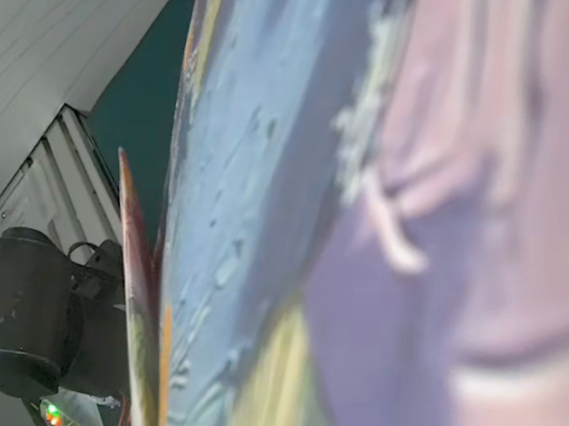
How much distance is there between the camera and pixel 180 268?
83mm

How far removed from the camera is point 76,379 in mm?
359

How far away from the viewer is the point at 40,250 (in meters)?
0.322

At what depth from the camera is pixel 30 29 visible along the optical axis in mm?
554

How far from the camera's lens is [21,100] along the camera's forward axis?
1.934 feet

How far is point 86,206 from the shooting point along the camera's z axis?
1.710 ft

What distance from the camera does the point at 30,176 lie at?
23.99 inches

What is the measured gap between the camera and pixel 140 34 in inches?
24.23
